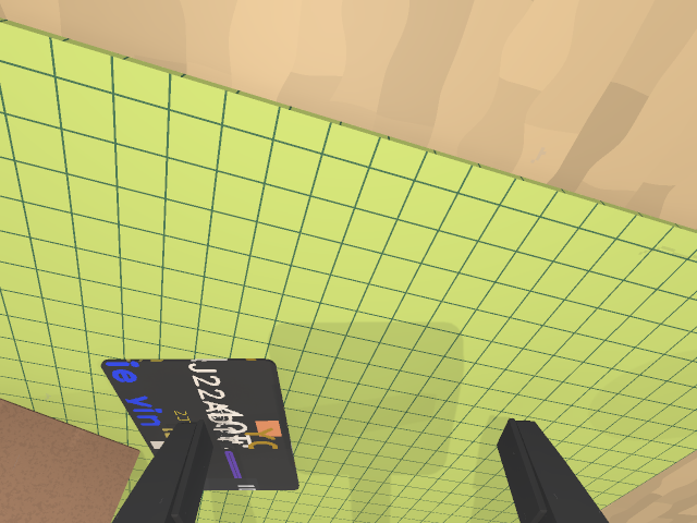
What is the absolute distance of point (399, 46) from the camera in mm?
76

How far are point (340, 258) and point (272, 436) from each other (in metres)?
0.09

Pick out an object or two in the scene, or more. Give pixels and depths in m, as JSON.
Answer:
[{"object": "card", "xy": [225, 408], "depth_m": 0.141}]

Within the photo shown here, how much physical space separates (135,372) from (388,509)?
13.1 cm

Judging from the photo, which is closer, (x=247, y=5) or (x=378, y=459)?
(x=247, y=5)

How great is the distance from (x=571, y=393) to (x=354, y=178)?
105 millimetres

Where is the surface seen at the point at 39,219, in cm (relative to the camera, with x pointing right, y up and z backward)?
(-7.2, 1.0, -9.7)

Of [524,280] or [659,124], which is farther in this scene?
[524,280]

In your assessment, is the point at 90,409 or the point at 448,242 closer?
the point at 448,242

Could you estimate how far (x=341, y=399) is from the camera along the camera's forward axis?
5.47 inches

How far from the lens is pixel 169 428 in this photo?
5.88 inches

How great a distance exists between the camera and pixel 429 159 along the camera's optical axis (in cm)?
8.7

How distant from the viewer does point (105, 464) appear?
0.15 metres

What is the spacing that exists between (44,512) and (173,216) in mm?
110

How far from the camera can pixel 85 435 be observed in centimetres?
15.0

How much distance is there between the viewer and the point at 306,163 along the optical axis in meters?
0.09

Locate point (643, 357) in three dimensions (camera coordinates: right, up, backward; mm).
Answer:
(88, -29, -125)

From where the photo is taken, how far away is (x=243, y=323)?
0.12m
